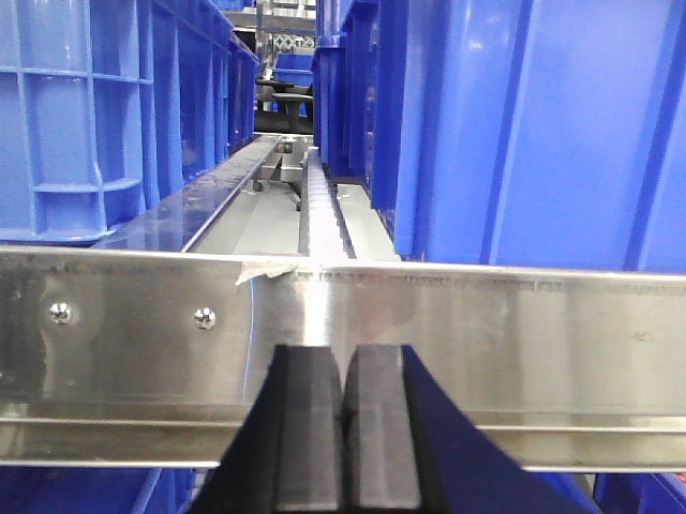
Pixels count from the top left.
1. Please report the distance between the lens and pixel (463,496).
Its depth is about 7 centimetres.
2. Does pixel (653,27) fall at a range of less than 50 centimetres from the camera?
yep
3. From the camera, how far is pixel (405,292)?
Looks like 24 centimetres.
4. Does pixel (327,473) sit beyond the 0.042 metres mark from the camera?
yep
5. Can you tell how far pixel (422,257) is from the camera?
Roughly 23 centimetres from the viewpoint.
